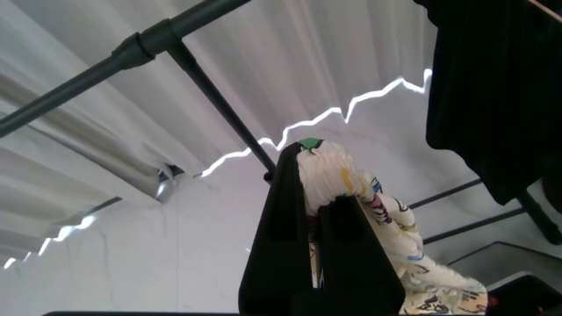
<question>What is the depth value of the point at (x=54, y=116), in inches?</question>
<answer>47.3 inches</answer>
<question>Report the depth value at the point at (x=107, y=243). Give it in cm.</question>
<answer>176.9 centimetres</answer>
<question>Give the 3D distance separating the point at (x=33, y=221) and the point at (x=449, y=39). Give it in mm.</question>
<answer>2305 millimetres</answer>
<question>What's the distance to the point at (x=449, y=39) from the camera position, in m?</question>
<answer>0.640 metres</answer>
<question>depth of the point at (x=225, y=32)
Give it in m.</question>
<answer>1.123 metres</answer>
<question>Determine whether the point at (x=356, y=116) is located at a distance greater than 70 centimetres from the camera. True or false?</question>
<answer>true</answer>
